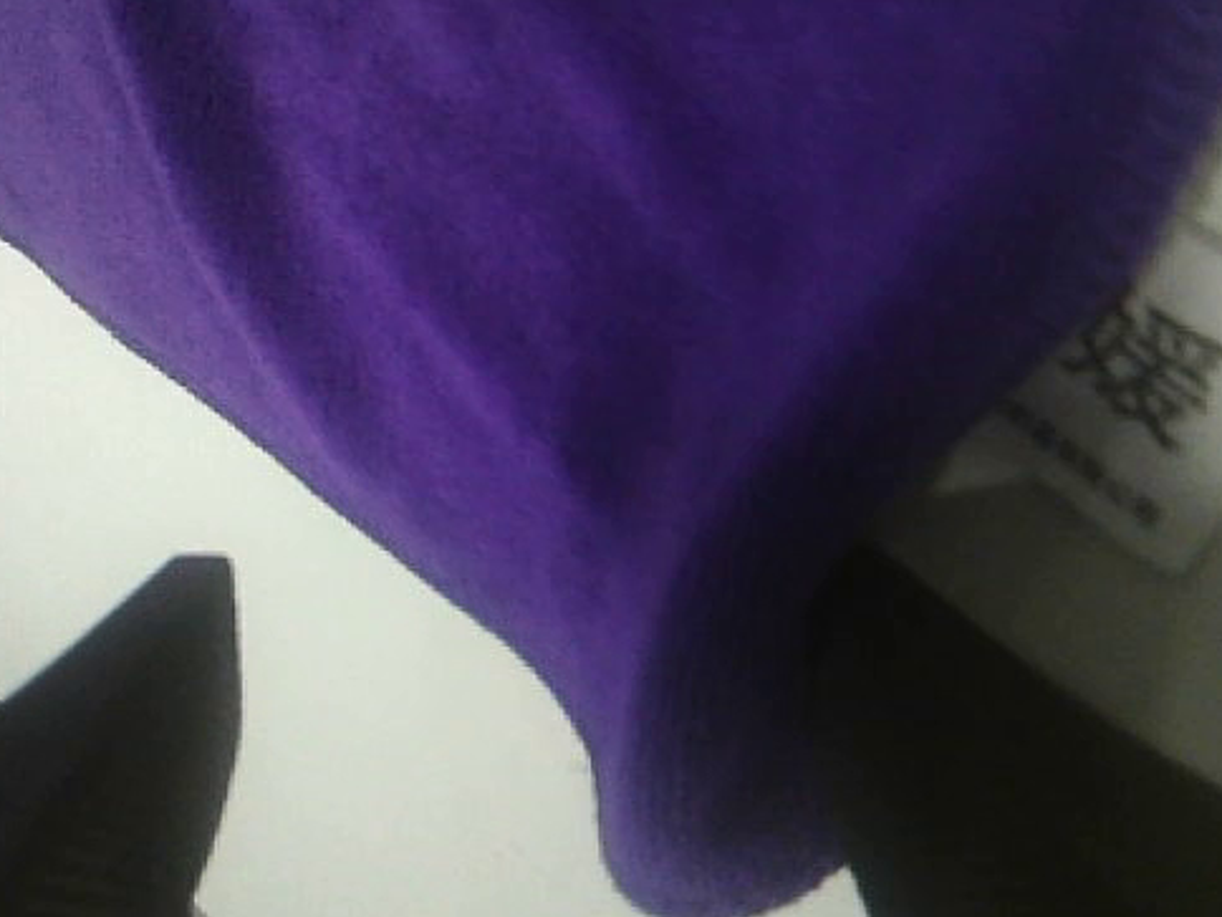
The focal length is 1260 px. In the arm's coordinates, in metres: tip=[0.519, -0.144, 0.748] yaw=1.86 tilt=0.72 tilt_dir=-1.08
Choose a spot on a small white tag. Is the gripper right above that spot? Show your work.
Small white tag: pixel (1150, 420)
Going straight down, the gripper lands at: (550, 624)
Error right in the image ≈ 0.044 m
Error up in the image ≈ 0.039 m
Image right, in the arm's axes = (cos(yaw), sin(yaw)) = (cos(1.86), sin(1.86)) = (-0.285, 0.958)
Image up, in the arm's axes = (-sin(yaw), cos(yaw)) = (-0.958, -0.285)
Move = error right × image right + error up × image up = 0.044 × (-0.285, 0.958) + 0.039 × (-0.958, -0.285) = (-0.050, 0.031) m
Goal = tip + move = (0.519, -0.144) + (-0.050, 0.031) = (0.469, -0.113) m
Distance to move = √((-0.050)² + 0.031²) = 0.059 m
Lined up (within 0.02 m)? 0.059 ≥ 0.02, so no
